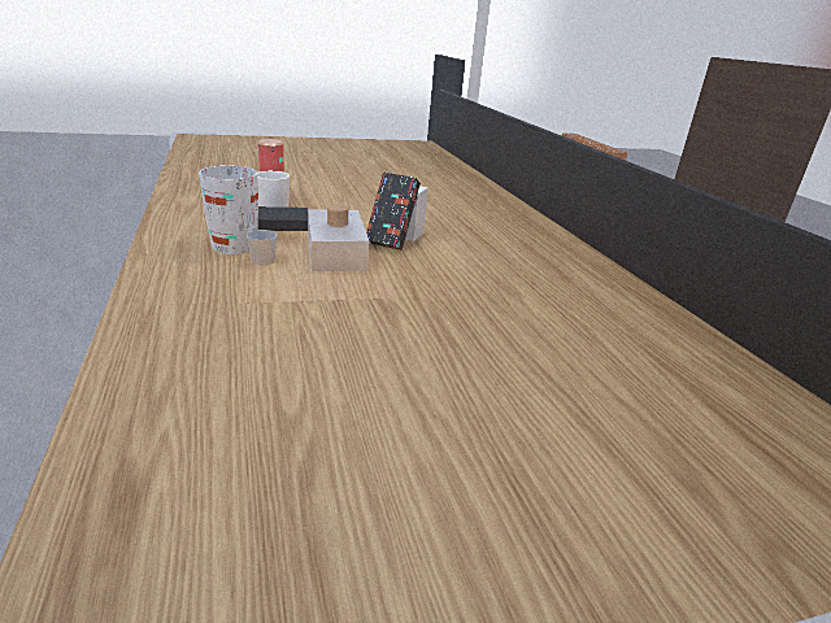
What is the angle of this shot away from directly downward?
63°.

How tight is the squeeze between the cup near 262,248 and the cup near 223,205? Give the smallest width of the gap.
0.017 meters.

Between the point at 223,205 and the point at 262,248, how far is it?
0.095 meters.

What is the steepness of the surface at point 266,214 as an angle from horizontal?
2°.

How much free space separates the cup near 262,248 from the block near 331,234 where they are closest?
0.054 meters.

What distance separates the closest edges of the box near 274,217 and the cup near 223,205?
0.052 meters.

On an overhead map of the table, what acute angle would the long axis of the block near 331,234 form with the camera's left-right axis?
78°.

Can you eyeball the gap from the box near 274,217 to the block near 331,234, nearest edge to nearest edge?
0.033 meters.

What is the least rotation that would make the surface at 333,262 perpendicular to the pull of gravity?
90°.

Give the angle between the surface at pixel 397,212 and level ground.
58°.

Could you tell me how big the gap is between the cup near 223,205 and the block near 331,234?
0.088 meters.

